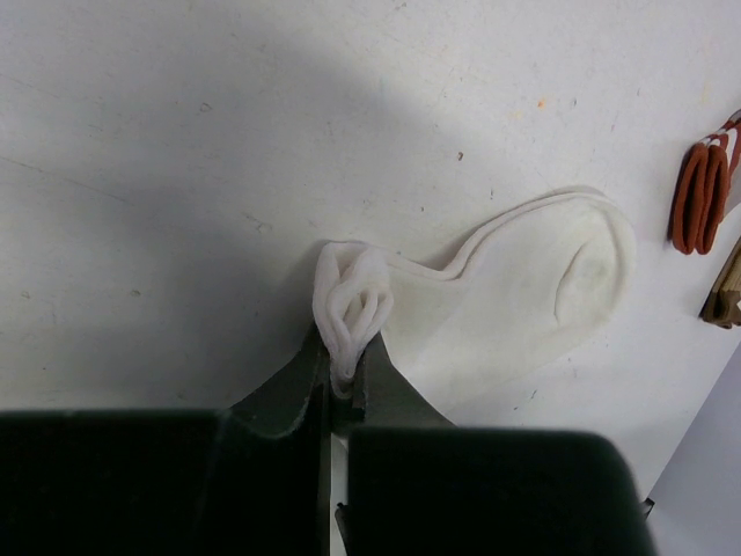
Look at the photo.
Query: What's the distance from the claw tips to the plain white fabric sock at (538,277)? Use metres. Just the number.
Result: 0.110
